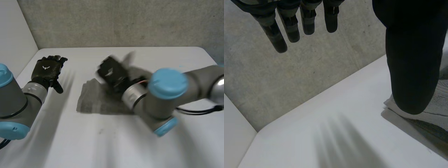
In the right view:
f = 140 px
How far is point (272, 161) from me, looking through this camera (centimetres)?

36 centimetres.

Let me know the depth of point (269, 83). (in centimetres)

60 centimetres, roughly.

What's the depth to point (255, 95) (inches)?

Depth: 23 inches.

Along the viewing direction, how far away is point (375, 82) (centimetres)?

Depth: 48 centimetres.

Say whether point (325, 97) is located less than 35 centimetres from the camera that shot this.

no

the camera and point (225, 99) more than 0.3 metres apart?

yes

